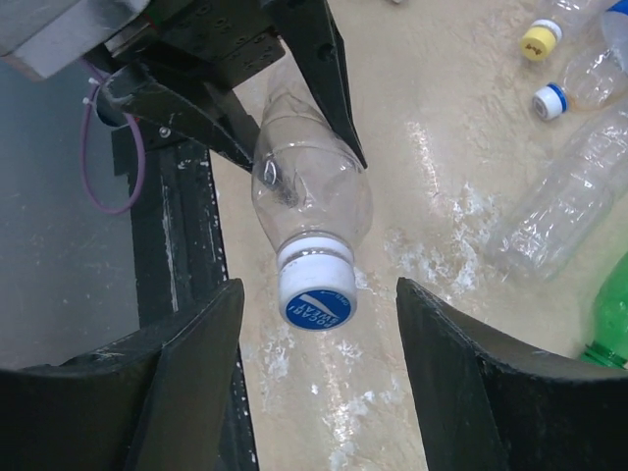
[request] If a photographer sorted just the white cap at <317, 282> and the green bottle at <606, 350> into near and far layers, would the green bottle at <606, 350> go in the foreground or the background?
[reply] The background.
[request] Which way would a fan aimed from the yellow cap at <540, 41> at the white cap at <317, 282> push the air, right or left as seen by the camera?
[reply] Left.
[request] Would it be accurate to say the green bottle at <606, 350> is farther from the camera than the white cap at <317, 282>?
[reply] Yes.
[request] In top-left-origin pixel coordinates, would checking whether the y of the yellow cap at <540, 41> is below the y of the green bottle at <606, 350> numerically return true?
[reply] Yes.
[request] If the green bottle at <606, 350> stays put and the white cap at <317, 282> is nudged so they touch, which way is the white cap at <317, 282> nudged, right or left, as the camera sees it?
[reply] Right.
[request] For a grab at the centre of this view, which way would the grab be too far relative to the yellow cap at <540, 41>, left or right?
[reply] Left.
